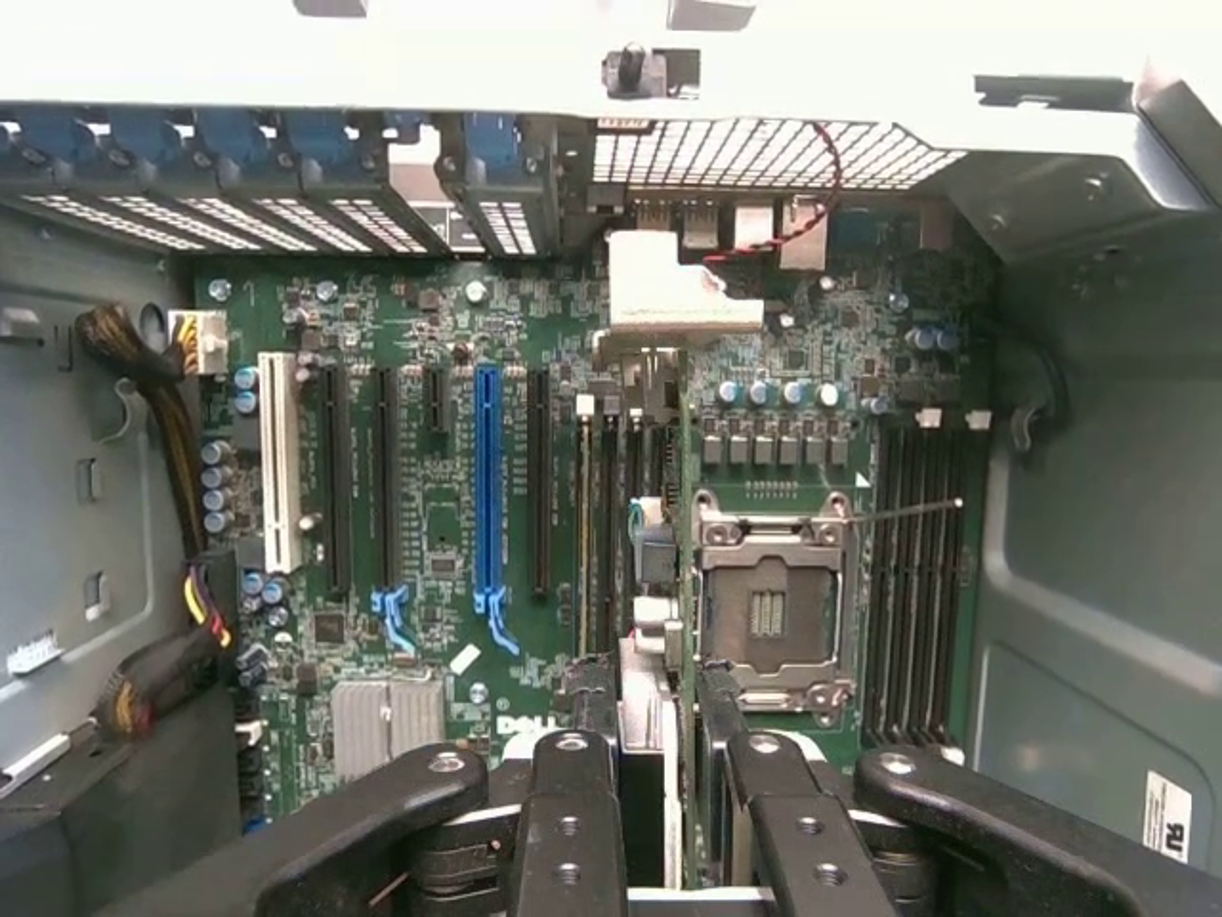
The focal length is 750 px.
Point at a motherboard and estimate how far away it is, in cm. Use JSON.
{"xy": [455, 511], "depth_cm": 30.6}
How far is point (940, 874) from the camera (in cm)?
9.7
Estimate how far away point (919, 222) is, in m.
0.279
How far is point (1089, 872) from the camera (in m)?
0.078
